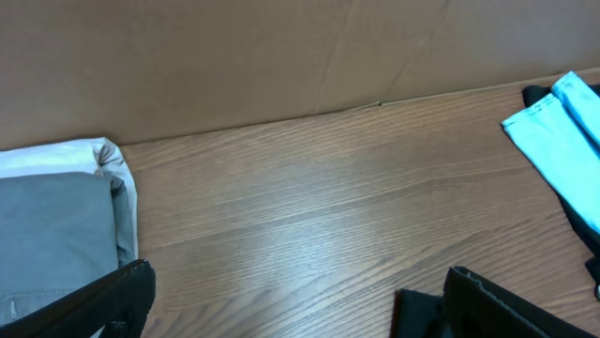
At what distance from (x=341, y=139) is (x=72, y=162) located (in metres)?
0.385

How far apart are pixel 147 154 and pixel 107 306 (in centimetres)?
44.3

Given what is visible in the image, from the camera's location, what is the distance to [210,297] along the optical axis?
16.08 inches

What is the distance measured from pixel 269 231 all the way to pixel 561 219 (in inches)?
19.76

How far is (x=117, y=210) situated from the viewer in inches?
14.16

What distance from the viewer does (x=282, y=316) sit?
41.1cm

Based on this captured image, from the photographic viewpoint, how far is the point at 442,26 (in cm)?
40.9

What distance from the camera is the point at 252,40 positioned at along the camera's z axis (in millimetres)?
336

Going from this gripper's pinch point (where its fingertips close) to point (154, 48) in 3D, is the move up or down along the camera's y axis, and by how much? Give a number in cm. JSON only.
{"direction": "up", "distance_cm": 15.7}

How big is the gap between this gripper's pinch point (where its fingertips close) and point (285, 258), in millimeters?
358

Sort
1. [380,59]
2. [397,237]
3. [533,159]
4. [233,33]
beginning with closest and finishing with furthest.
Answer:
[233,33], [380,59], [397,237], [533,159]

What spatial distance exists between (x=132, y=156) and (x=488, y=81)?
673mm

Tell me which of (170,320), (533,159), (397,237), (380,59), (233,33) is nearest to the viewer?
(233,33)

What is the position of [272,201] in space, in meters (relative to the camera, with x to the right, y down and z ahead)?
(-0.044, 0.049, 0.467)

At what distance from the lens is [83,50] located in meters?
0.288

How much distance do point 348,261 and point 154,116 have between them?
344 millimetres

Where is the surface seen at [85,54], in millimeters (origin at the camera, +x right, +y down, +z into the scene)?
(-210, -111, 293)

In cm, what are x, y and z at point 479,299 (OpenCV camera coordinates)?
(4.6, 3.4, 7.8)

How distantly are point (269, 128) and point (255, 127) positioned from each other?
23 mm

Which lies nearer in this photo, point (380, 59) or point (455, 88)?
point (380, 59)

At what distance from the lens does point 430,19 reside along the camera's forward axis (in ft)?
1.272

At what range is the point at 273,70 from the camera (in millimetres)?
396

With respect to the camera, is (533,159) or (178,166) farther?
(533,159)

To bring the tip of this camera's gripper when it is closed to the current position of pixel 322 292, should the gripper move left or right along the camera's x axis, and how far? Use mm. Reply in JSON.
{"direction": "right", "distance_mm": 32}

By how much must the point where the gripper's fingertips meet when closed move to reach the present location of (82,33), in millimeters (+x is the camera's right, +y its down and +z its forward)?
(-195, -156, 176)

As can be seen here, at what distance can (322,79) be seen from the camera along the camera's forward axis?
44.5 centimetres

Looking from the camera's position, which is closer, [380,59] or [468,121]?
[380,59]
